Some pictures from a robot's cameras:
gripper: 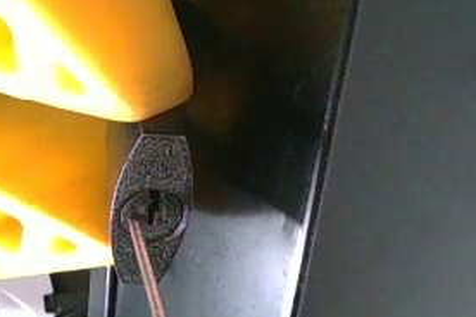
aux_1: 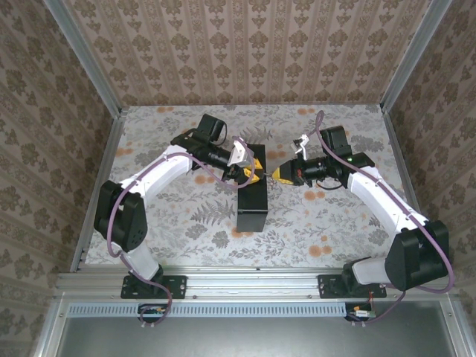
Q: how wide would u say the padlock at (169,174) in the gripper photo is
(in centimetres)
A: 1.3 centimeters
